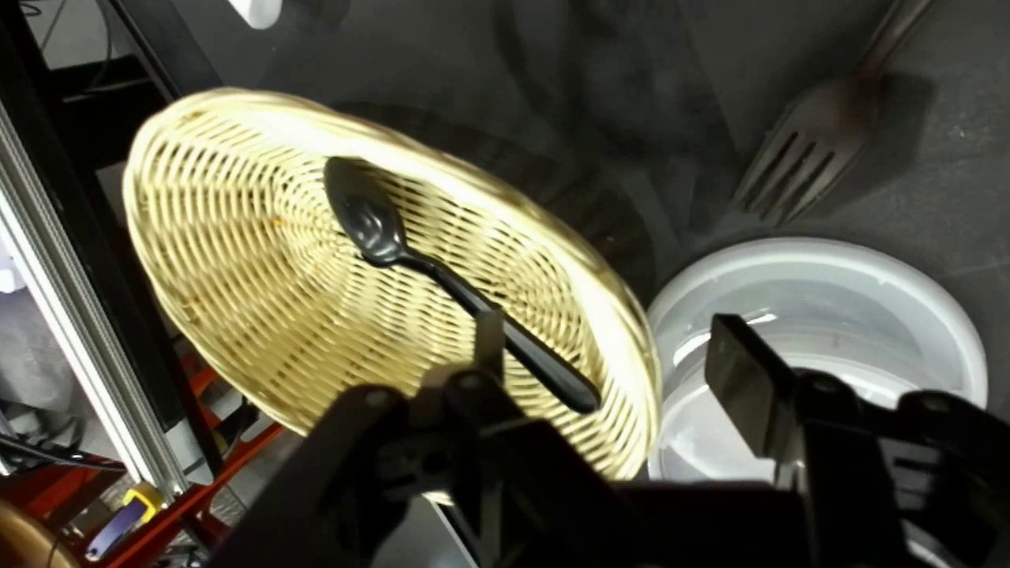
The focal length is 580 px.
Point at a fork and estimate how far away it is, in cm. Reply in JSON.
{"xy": [820, 141], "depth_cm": 17.8}
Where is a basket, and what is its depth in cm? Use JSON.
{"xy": [237, 259], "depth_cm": 28.5}
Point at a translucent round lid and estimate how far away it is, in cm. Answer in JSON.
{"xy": [932, 315], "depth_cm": 19.4}
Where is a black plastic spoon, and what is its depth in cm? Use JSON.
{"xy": [465, 293], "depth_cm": 23.8}
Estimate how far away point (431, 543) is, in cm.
191.8
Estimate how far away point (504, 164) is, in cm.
23.3
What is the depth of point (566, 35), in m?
0.201
